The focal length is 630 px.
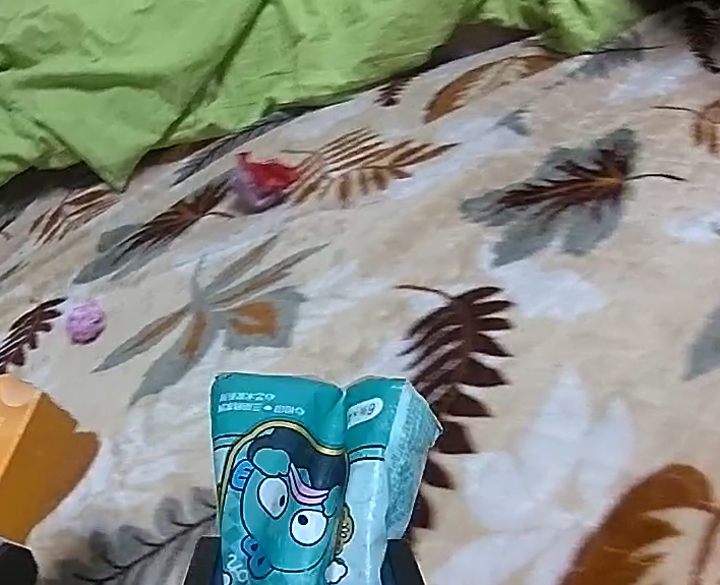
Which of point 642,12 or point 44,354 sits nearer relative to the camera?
point 44,354

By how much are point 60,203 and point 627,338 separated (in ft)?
2.191

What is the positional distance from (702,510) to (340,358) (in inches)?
8.08

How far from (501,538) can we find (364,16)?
609 mm

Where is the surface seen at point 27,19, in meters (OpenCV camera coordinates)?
(-0.398, -0.360, 0.652)

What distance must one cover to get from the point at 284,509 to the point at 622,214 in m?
0.328

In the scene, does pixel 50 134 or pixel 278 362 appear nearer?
pixel 278 362

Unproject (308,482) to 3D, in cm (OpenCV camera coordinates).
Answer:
(-1.0, 3.6, 11.4)

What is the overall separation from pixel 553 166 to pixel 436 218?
0.099 m

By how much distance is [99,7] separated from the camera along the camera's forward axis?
0.660m

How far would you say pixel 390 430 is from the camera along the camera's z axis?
11.7cm

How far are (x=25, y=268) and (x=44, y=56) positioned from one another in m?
0.278

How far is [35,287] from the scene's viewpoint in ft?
1.817

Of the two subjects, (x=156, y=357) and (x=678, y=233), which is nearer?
(x=678, y=233)

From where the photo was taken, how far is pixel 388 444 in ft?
0.380

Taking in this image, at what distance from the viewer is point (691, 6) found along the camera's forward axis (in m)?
0.645

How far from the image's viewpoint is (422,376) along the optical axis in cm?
30.9

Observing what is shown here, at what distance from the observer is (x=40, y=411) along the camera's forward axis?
0.555ft

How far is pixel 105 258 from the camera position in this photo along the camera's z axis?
1.795 feet

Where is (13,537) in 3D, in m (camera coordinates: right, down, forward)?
(-0.105, 0.072, 0.157)

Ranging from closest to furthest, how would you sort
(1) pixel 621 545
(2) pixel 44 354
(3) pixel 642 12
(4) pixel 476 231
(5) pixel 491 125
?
1. (1) pixel 621 545
2. (4) pixel 476 231
3. (2) pixel 44 354
4. (5) pixel 491 125
5. (3) pixel 642 12

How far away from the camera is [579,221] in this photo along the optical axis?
0.375m

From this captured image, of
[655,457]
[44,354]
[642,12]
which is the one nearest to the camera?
[655,457]
